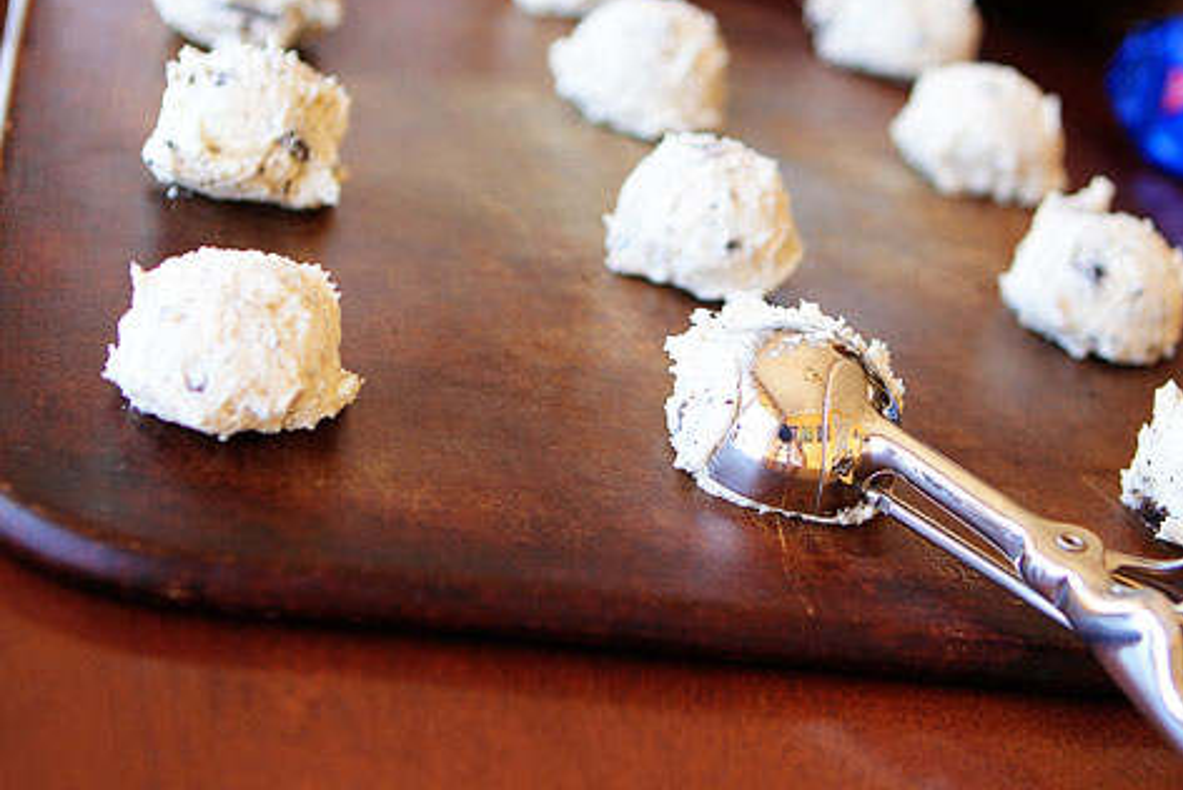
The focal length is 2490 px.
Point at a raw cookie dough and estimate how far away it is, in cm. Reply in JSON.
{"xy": [231, 344], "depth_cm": 43.6}
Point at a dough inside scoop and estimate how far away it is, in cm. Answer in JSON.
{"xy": [730, 379], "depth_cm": 45.7}
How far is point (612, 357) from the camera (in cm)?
49.8
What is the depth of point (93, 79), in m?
0.553
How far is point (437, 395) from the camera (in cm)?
46.8
